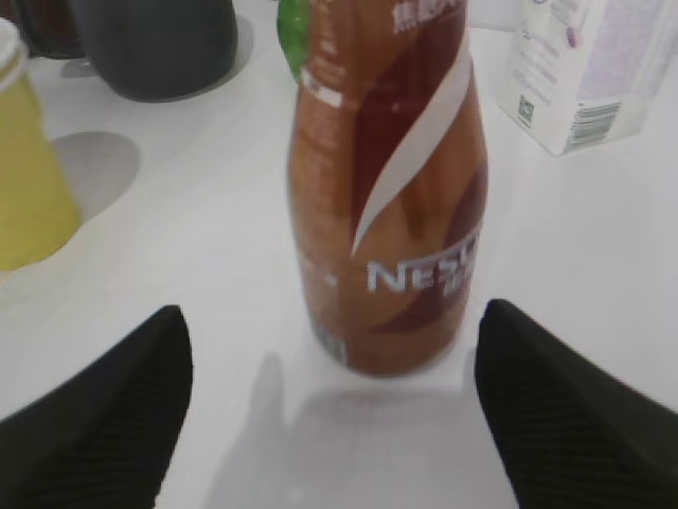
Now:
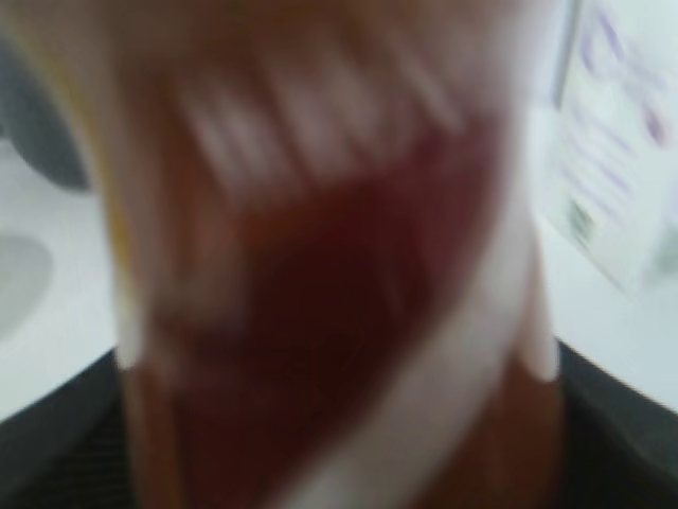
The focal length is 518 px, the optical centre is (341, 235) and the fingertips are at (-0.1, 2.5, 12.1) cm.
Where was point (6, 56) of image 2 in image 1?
out of view
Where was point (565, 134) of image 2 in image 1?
[517, 46]
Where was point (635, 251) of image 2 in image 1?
[559, 125]
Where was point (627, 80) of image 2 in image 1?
[554, 3]
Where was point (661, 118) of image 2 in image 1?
[574, 29]
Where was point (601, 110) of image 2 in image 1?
[539, 28]
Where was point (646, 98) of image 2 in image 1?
[566, 16]
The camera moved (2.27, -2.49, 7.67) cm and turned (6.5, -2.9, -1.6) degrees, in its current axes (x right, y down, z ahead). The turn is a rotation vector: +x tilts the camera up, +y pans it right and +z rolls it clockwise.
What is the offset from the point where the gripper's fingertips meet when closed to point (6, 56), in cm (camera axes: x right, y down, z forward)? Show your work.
In image 1: out of view, so can't triangulate
Depth ≈ 19.8 cm
Right of the camera ≈ -12.7 cm
Down from the camera ≈ -6.7 cm
From the fingertips = (right, down, depth) - fingertips = (-12.7, -6.7, 19.8) - (-0.1, 2.5, 12.1) = (-12.6, -9.2, 7.7) cm
If I closed now, would that point be between the fingertips? no
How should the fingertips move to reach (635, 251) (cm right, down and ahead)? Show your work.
In image 1: (559, 125)
Lens distortion: small
Corrected for the turn = (559, 125) rotated by (-6.5, 2.9, 1.6) degrees = (589, 190)
Parallax in y = 190 - 251 = -61 px
Pixels from centre = 190 - 235 = -45 px
Depth = (focal length × move down - pixels from centre × move ahead) / parallax = (518 × (-2.49) - (-45) × 7.67) / (-61) = (-1289.82 - (-345.15)) / (-61) = -944.67 / (-61) = 15.5 cm
Right of the camera = (x - centre x) × depth / focal length = (635 - 341) × 15.5 / 518 = 8.8 cm
Down from the camera = (y - centre y) × depth / focal length = (251 - 235) × 15.5 / 518 = 0.5 cm
From the fingertips = (right, down, depth) - fingertips = (8.8, 0.5, 15.5) - (-0.1, 2.5, 12.1) = (8.9, -2.0, 3.4) cm
If I closed now, would that point be between the fingertips? no
